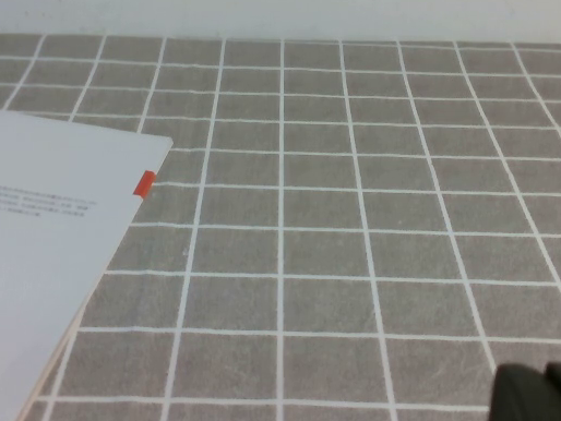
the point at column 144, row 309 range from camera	31.6 centimetres
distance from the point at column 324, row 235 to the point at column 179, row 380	12.1 centimetres
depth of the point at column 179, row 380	28.4 centimetres
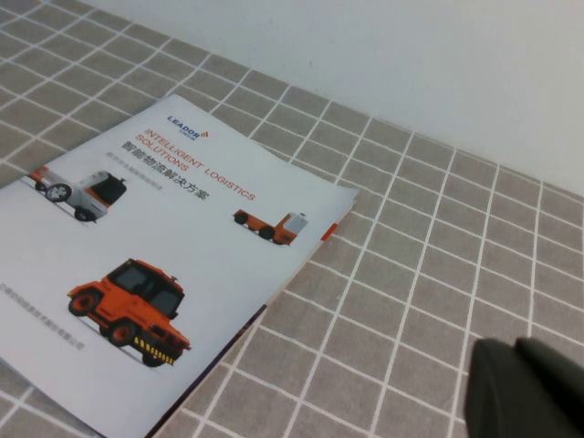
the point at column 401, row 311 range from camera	41.9 centimetres
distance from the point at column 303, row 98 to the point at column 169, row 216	24.1 centimetres
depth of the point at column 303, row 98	59.9 centimetres
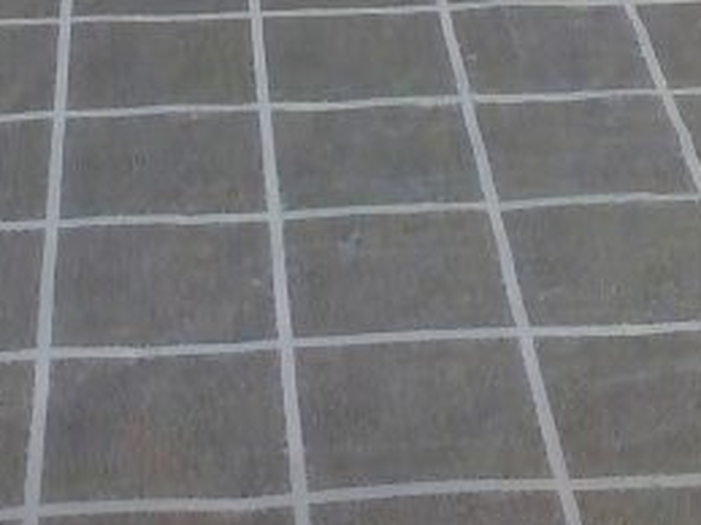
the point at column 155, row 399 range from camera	34.0 centimetres
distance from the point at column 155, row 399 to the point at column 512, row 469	7.5 centimetres
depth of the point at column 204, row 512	31.9 centimetres
